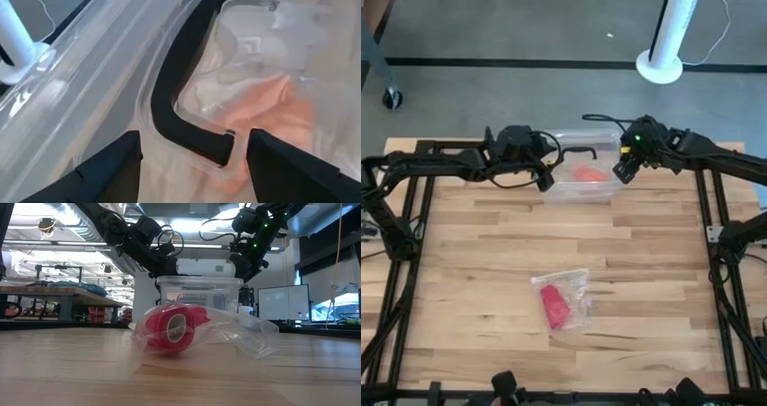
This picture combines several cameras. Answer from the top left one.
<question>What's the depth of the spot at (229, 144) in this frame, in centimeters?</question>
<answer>23.1 centimeters</answer>
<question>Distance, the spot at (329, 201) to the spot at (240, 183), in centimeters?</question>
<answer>16.9 centimeters</answer>
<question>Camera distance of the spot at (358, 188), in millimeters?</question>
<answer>68 millimeters</answer>
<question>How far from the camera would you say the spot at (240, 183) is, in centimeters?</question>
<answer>22.8 centimeters</answer>
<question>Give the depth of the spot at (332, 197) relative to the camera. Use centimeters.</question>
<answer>6.4 centimeters</answer>
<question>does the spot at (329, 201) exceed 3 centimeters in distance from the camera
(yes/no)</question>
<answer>yes</answer>
